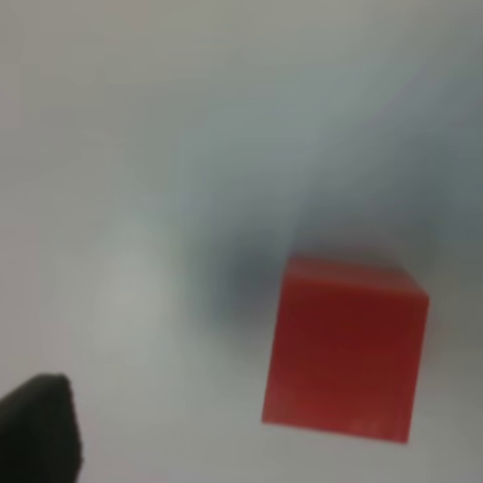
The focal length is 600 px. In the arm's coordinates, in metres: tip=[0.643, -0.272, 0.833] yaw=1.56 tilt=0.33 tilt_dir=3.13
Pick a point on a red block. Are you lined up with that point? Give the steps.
Red block: at (350, 329)
Spot straight below the gripper: (313, 354)
Error right in the picture: about 0.010 m
Error up in the picture: about 0.006 m
Picture right, in the arm's axes = (cos(yaw), sin(yaw)) = (cos(1.56), sin(1.56)) = (0.011, 1.000)
Picture up, in the arm's axes = (-sin(yaw), cos(yaw)) = (-1.000, 0.011)
Move = error right * picture right + error up * picture up = 0.010 * (0.011, 1.000) + 0.006 * (-1.000, 0.011) = (-0.006, 0.010) m
Target = tip + move = (0.643, -0.272) + (-0.006, 0.010) = (0.637, -0.262) m
Length of the move = sqrt((-0.006)^2 + 0.010^2) = 0.012 m
Lined up (within 0.02 m)? 0.012 < 0.02, so yes
